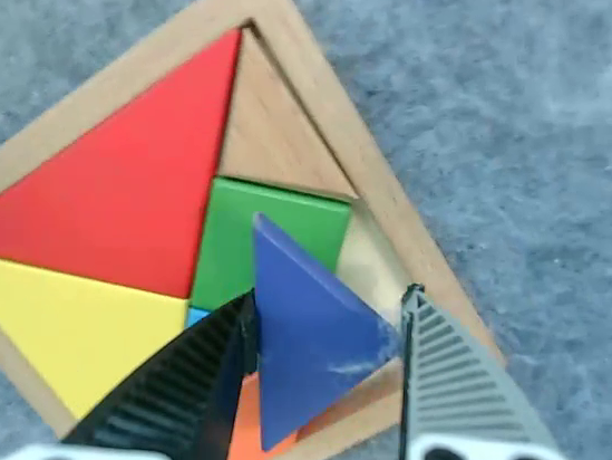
Query: What's the range from the camera to the tray near (302, 61)? Use cm.
Result: 11.8 cm
Query: Does the camera see the surface at (427, 422) at a greater distance than the surface at (374, 103)? Yes or no?
Result: no
Query: Along the viewing direction, how far away is the surface at (64, 347)? Use cm.
Result: 13.5 cm
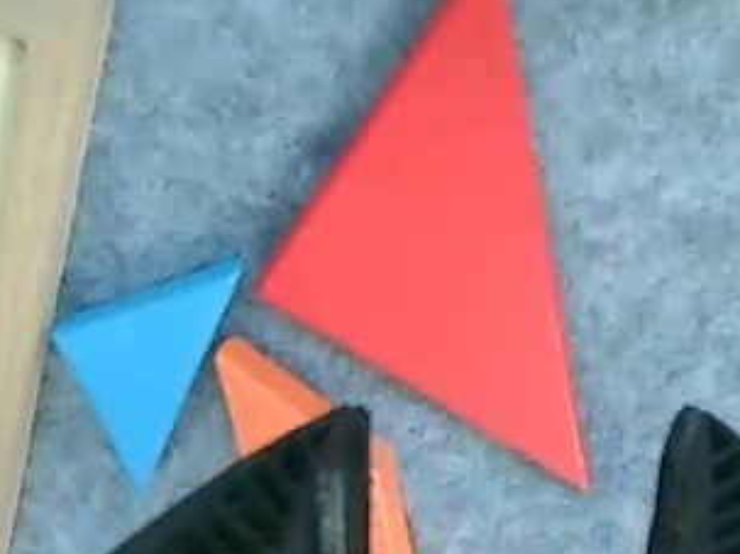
Query: What's the range from the camera to the red triangle near (445, 237)? Use cm.
Result: 17.1 cm
Query: Along the viewing direction, how far away is the surface at (20, 37)? Use cm.
Result: 16.6 cm
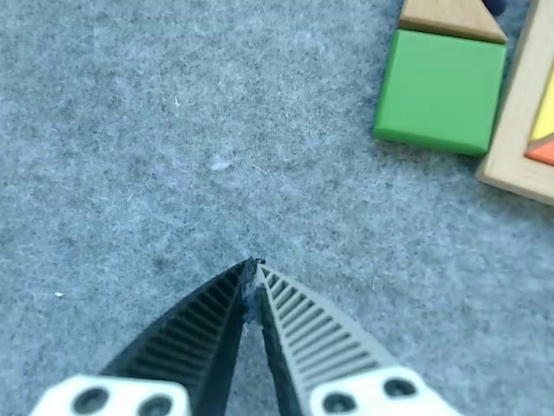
Query: What's the range from the camera to the surface at (454, 301)? Use cm.
Result: 12.4 cm
Query: Along the viewing direction, how far away is the surface at (223, 349)? Use cm.
Result: 9.5 cm
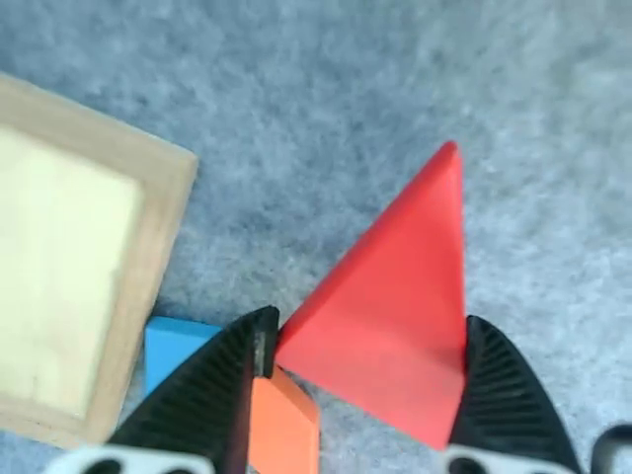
Query: What's the range from the camera to the surface at (340, 22)? Use cm.
Result: 11.0 cm
Query: Along the viewing direction, how far away is the surface at (197, 54)? Use cm.
Result: 11.4 cm
